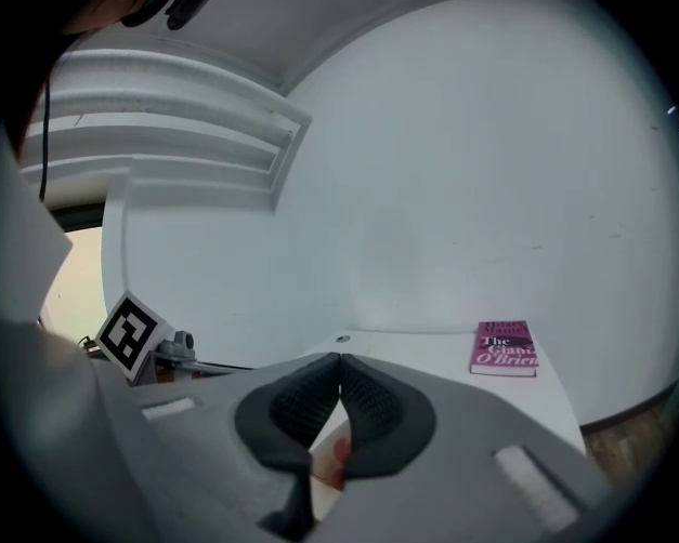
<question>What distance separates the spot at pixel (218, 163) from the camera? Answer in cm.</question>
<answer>85.0cm.</answer>
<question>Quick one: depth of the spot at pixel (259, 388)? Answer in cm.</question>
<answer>I'd say 5.4cm.</answer>
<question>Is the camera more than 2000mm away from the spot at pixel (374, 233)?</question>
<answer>no</answer>
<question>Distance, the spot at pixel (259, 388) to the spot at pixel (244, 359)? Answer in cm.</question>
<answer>They're about 106.9cm apart.</answer>
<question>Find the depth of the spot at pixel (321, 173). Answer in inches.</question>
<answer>Depth: 32.3in.</answer>
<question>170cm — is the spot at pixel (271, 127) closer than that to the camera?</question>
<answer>yes</answer>
